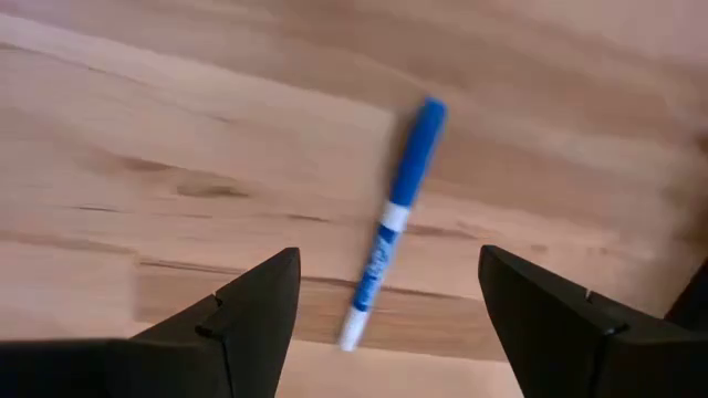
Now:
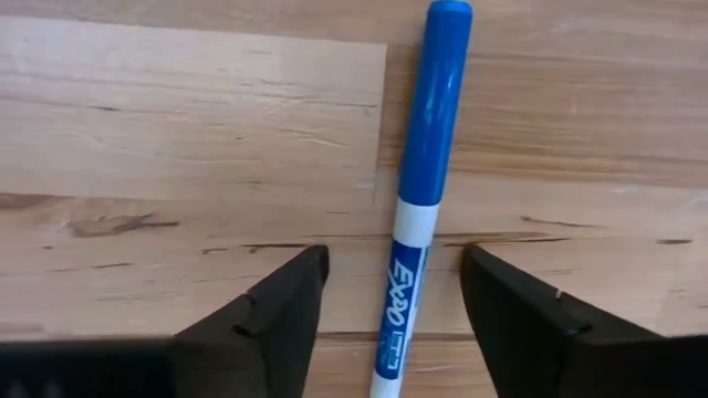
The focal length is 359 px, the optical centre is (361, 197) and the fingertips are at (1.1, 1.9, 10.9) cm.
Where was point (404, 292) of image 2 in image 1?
[383, 256]
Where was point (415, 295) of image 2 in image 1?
[389, 260]
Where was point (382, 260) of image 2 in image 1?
[367, 233]
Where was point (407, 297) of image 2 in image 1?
[384, 260]
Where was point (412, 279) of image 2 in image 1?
[388, 249]
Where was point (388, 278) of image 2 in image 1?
[370, 243]
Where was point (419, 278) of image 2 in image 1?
[393, 249]
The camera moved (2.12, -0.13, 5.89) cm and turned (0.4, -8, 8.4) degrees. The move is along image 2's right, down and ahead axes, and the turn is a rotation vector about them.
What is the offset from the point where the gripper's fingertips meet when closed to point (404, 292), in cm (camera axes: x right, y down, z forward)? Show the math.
Match in image 1: (383, 256)
Lens distortion: small
Corrected for the turn = (383, 256) rotated by (-0.4, 8, -8.4) degrees = (443, 252)
Shift in y = 252 - 292 = -40 px
Pixels from centre = 252 - 197 = 55 px
Depth = (focal length * move down - pixels from centre * move ahead) / shift = (359 * (-0.13) - 55 * 5.89) / (-40) = (-46.67 - 323.95) / (-40) = -370.62 / (-40) = 9.3 cm
Right of the camera = (x - centre x) * depth / focal length = (404 - 361) * 9.3 / 359 = 1.1 cm
Down from the camera = (y - centre y) * depth / focal length = (292 - 197) * 9.3 / 359 = 2.5 cm
From the fingertips = (right, down, depth) - fingertips = (1.1, 2.5, 9.3) - (1.1, 1.9, 10.9) = (0.0, 0.6, -1.6) cm
If I closed now, would that point be between the fingertips? yes
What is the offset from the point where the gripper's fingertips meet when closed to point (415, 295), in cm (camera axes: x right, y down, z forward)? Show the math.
Match in image 1: (389, 260)
Lens distortion: small
Corrected for the turn = (389, 260) rotated by (-0.4, 8, -8.4) degrees = (450, 255)
Shift in y = 255 - 295 = -40 px
Pixels from centre = 255 - 197 = 58 px
Depth = (focal length * move down - pixels from centre * move ahead) / shift = (359 * (-0.13) - 58 * 5.89) / (-40) = (-46.67 - 341.62) / (-40) = -388.29 / (-40) = 9.7 cm
Right of the camera = (x - centre x) * depth / focal length = (415 - 361) * 9.7 / 359 = 1.5 cm
Down from the camera = (y - centre y) * depth / focal length = (295 - 197) * 9.7 / 359 = 2.6 cm
From the fingertips = (right, down, depth) - fingertips = (1.5, 2.6, 9.7) - (1.1, 1.9, 10.9) = (0.4, 0.7, -1.2) cm
If I closed now, would that point be between the fingertips? yes
